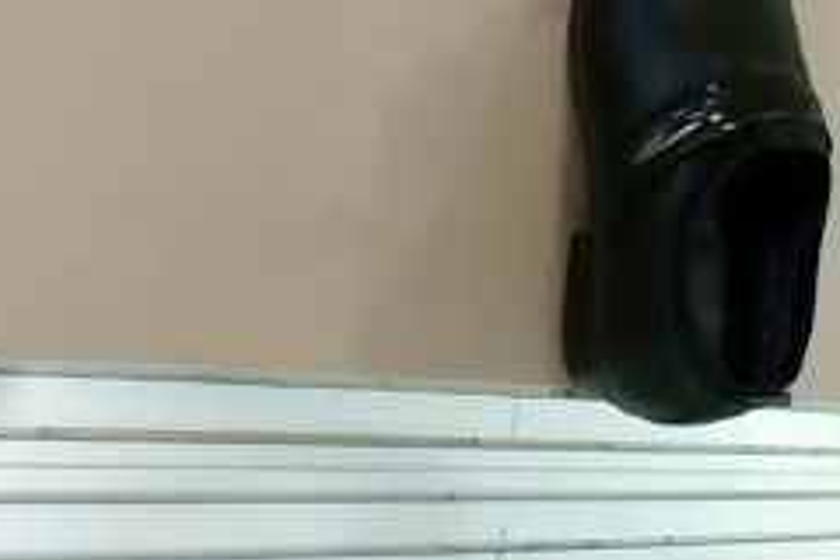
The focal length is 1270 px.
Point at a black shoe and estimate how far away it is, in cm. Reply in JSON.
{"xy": [698, 110], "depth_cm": 48.0}
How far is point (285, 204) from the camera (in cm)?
46.9
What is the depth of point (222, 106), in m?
0.446
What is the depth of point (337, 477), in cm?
66.0
